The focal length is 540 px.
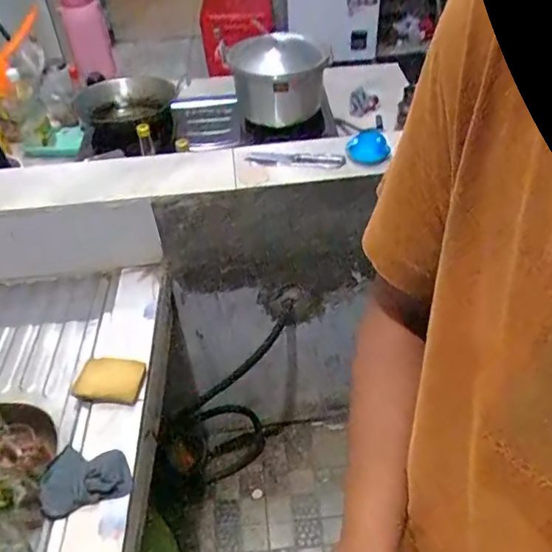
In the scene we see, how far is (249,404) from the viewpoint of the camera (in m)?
1.37

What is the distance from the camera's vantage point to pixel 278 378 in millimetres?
1343

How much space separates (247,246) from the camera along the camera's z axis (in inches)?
42.72

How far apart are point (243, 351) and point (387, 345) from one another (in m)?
0.85

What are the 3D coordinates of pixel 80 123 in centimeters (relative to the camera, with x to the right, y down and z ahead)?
(-62.5, -48.8, 173.4)

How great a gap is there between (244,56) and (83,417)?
1.06 metres

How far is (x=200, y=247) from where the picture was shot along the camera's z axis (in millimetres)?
1048

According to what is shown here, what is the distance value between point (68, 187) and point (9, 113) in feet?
2.85

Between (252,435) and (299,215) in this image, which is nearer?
(299,215)

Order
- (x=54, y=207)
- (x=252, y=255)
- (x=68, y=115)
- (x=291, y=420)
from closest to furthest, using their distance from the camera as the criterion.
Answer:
(x=54, y=207), (x=252, y=255), (x=291, y=420), (x=68, y=115)

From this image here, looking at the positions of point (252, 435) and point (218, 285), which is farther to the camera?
point (252, 435)

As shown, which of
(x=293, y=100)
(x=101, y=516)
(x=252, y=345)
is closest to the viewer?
(x=101, y=516)

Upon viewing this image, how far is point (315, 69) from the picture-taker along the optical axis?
1458mm

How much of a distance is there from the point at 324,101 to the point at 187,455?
1070 mm

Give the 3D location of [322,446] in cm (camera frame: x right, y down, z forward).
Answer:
(13.1, 47.8, 151.4)

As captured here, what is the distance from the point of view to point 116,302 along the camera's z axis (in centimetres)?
101.9

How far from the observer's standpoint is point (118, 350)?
91.9 centimetres

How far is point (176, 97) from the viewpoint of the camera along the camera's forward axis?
5.341ft

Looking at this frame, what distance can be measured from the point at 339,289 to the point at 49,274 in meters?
0.61

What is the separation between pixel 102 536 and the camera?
709 millimetres

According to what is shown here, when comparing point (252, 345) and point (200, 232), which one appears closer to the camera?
point (200, 232)

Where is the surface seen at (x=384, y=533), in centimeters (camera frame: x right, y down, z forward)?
(7.9, 18.9, 39.6)

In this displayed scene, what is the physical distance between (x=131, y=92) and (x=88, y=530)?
4.491 ft
